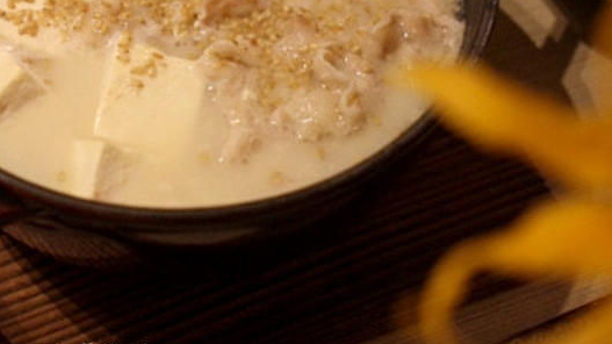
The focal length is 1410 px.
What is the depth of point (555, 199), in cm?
47.2
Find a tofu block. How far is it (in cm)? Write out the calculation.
Pixel: (151, 102)
Opposite edges: (119, 42), (177, 160)
Apparent size = √((177 - 119)² + (160 - 42)²) = 131 px
Physical size ≈ 4.2 cm
Distance from the camera = focal length · physical size / apparent size = 1410 · 4.2 / 131 = 45.2 cm
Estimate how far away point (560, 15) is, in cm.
54.1
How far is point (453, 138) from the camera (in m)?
0.48
